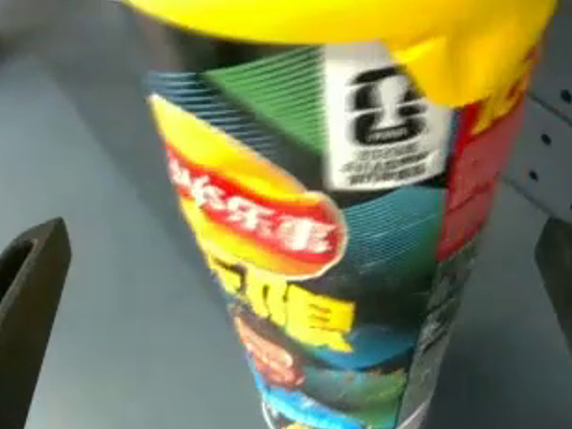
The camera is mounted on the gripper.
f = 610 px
| the surface at (394,254) z distance from camera | 11.1 cm |
| the surface at (479,51) z distance from camera | 7.8 cm |
| the can near (349,299) z distance from camera | 12.1 cm |
| the surface at (319,278) z distance from camera | 11.7 cm |
| the surface at (155,152) z distance from camera | 34.0 cm |
| the surface at (451,273) z distance from camera | 12.7 cm |
